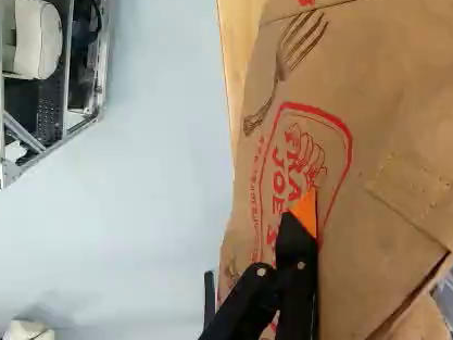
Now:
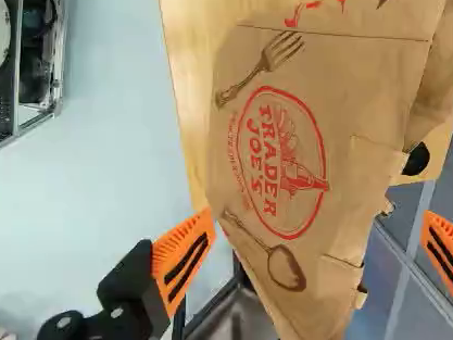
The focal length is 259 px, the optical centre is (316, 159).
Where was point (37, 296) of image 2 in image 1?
[74, 293]
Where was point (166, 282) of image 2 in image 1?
moved
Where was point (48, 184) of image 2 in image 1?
[89, 186]
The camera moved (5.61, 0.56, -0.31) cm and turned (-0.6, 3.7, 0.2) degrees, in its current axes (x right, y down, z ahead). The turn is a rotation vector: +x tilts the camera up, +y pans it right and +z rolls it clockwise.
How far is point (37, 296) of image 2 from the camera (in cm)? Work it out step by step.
Same point in image 1: (74, 293)
Lens distortion: too large to triangulate
Depth ≈ 117.6 cm
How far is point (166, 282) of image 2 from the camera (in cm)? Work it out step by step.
Same point in image 1: it moved, so can't triangulate
Depth ≈ 12.3 cm
